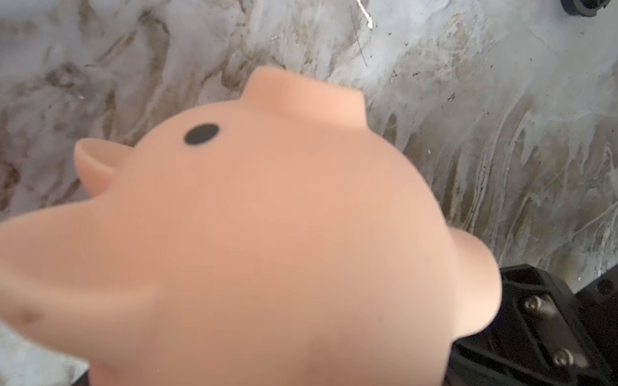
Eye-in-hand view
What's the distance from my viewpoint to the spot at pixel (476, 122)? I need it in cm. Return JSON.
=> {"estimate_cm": 19.4}
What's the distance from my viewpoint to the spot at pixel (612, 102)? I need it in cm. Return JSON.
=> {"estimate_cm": 24.1}
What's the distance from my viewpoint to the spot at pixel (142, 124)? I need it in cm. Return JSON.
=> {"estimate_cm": 12.0}
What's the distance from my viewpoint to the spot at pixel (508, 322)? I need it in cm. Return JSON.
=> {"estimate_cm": 14.0}
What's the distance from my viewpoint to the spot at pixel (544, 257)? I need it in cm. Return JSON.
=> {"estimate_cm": 25.1}
